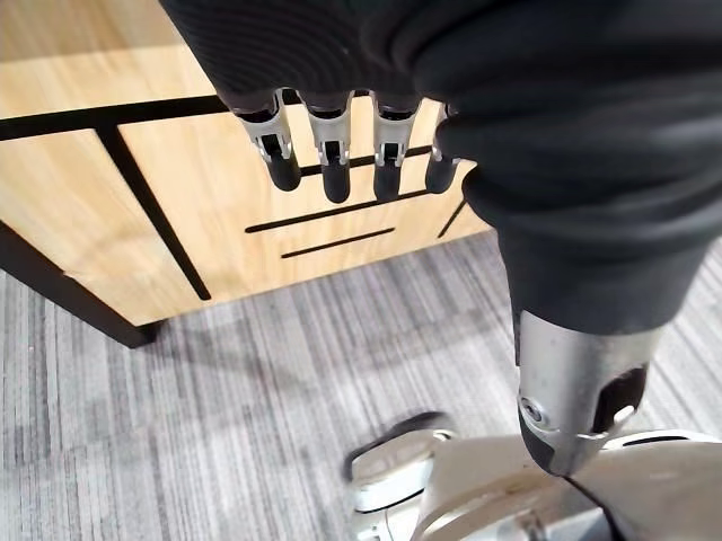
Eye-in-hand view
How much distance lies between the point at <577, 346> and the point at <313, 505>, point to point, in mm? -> About 607 mm apart.
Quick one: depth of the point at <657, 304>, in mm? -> Roughly 63 mm.
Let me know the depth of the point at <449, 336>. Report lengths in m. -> 0.747 m.
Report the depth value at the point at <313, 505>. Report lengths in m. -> Estimated at 0.551 m.
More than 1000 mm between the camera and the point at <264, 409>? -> no
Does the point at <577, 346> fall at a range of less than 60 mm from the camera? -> no
